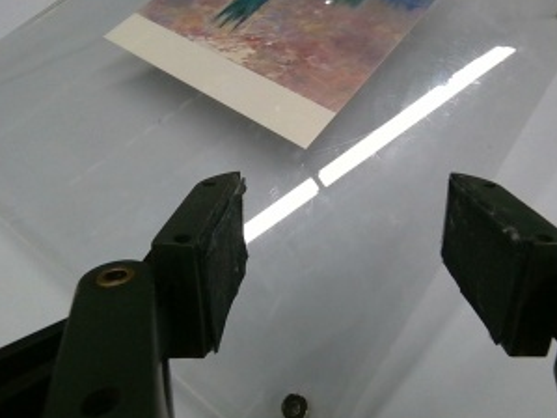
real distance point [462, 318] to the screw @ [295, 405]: 6.8 centimeters.
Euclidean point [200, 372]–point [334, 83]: 12.9 centimeters.
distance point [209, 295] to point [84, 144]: 15.7 centimeters.
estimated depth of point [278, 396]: 13.2 centimeters.
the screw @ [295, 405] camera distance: 13.0 centimeters.
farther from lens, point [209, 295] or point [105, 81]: Point [105, 81].
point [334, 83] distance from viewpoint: 17.9 centimeters.
